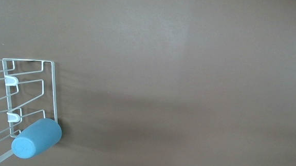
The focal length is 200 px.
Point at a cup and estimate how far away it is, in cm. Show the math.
Position in the image: (37, 138)
Edge pixels: (14, 153), (58, 124)
Size in the image = √((58 - 14)² + (153 - 124)²) = 53 px
Actual size ≈ 12.8 cm
Depth = focal length × actual size / size in the image = 200 × 12.8 / 53 = 48.3 cm
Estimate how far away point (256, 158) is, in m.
0.641
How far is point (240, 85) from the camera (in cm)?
58.0
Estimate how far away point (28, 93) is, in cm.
56.4
